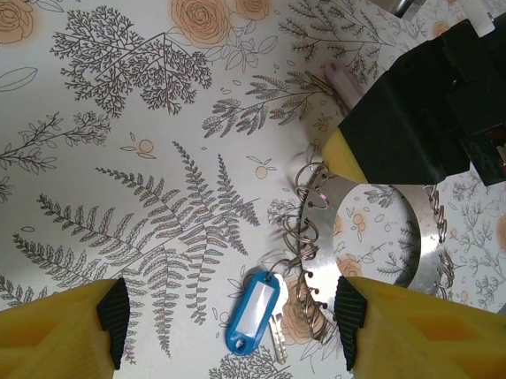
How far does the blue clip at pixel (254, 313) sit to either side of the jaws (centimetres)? I'd say 1.4 cm to the right.
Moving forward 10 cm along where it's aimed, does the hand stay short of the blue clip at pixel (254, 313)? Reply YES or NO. NO
